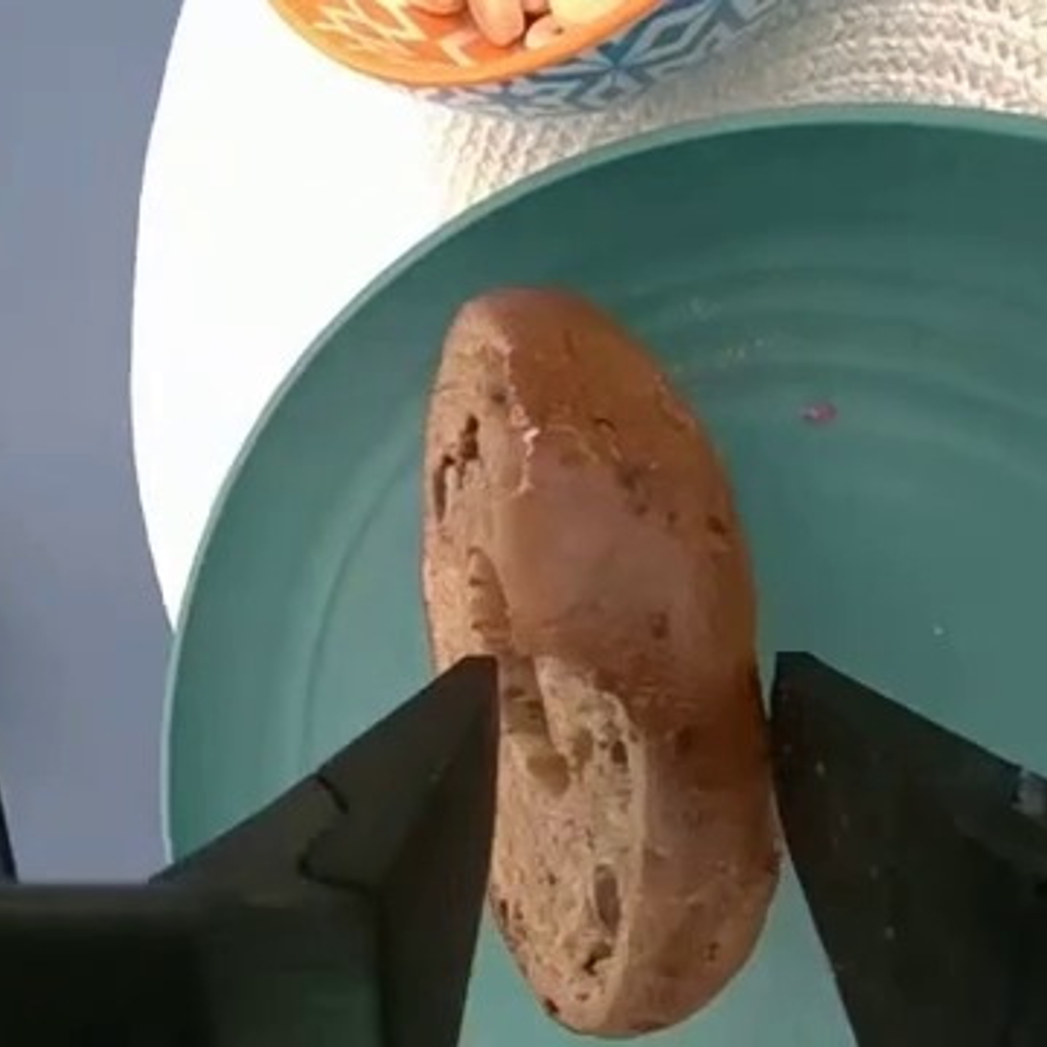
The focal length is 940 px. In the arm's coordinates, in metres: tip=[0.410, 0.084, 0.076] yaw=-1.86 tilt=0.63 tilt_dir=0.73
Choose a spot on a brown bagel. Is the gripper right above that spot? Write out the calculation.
Brown bagel: at (594, 609)
Going straight down, the gripper lands at: (634, 686)
Offset right in the picture: about 0.002 m
Offset up in the picture: about 0.011 m
Picture right, in the arm's axes = (cos(yaw), sin(yaw)) = (cos(-1.86), sin(-1.86)) = (-0.285, -0.958)
Picture up, in the arm's axes = (-sin(yaw), cos(yaw)) = (0.958, -0.285)
Move = offset right * picture right + offset up * picture up = 0.002 * (-0.285, -0.958) + 0.011 * (0.958, -0.285) = (0.010, -0.005) m
Target = tip + move = (0.410, 0.084) + (0.010, -0.005) = (0.420, 0.079) m
Distance to move = sqrt(0.010^2 + (-0.005)^2) = 0.011 m
Lined up (within 0.02 m)? 0.011 < 0.02, so yes
